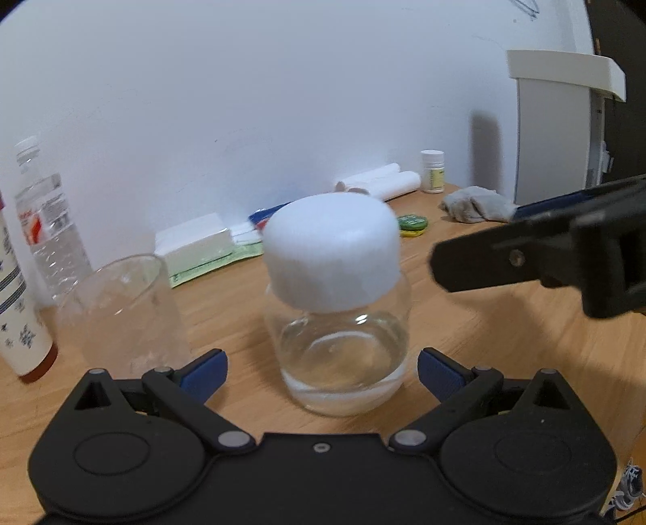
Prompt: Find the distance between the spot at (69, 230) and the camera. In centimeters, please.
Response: 23.9 cm

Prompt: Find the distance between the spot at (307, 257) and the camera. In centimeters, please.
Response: 10.9 cm

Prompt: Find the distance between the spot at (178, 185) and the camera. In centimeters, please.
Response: 34.6 cm

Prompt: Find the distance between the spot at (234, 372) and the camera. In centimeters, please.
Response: 18.8 cm

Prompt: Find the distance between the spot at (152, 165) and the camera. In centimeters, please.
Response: 31.7 cm

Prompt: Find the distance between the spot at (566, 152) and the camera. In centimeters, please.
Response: 37.8 cm

